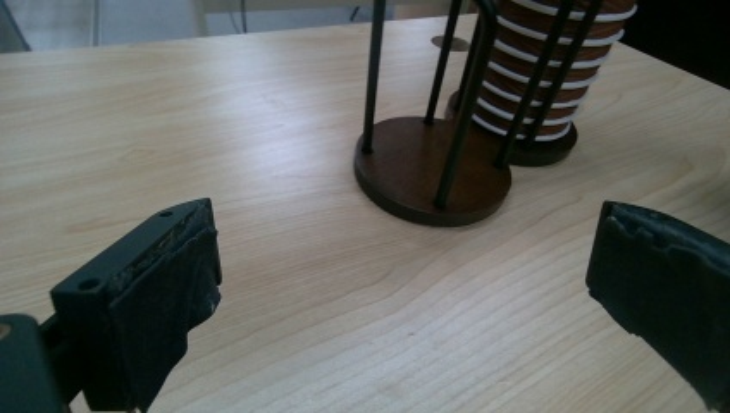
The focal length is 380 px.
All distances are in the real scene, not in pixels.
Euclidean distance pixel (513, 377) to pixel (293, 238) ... 13 centimeters
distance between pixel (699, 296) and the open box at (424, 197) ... open box not visible
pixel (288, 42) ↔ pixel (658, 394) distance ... 42 centimeters
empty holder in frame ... true
